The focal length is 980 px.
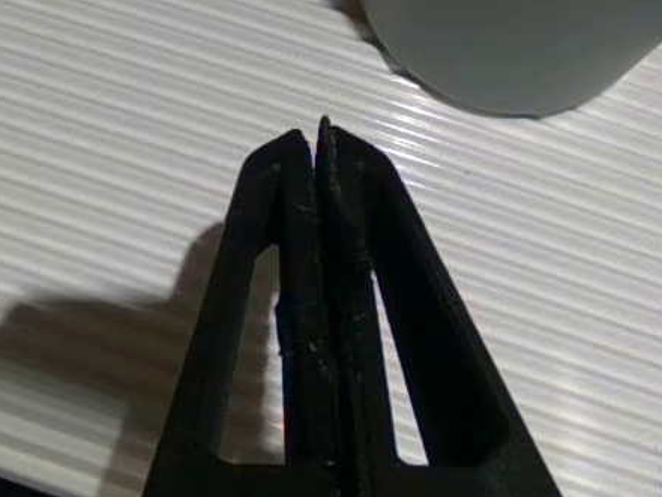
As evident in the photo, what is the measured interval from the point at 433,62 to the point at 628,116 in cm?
4.2

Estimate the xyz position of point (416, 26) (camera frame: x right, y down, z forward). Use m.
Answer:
(0.014, -0.039, 0.174)

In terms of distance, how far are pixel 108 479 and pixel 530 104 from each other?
10.0cm

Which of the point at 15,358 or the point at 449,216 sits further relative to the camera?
the point at 449,216

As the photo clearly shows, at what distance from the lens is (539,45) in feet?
0.539

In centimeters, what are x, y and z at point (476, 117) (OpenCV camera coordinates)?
(2.7, -2.5, 18.7)

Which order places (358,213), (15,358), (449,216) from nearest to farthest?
(358,213) < (15,358) < (449,216)

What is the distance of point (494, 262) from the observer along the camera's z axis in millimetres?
177

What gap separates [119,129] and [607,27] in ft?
0.277

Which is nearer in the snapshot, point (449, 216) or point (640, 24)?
point (640, 24)

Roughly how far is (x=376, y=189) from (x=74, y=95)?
77 millimetres

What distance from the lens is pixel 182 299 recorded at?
0.166 m

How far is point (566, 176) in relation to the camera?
7.31 inches

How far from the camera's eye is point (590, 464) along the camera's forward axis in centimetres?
16.6

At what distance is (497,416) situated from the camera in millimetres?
92

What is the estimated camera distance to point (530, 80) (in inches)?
6.90

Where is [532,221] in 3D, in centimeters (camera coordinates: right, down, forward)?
(3.5, -0.5, 18.1)

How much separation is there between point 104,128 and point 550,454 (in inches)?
3.73

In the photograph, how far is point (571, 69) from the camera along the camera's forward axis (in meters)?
0.172

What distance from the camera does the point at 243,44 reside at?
185 mm

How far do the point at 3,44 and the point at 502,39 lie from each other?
0.090 metres

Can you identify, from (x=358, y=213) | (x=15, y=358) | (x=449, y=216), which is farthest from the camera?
(x=449, y=216)
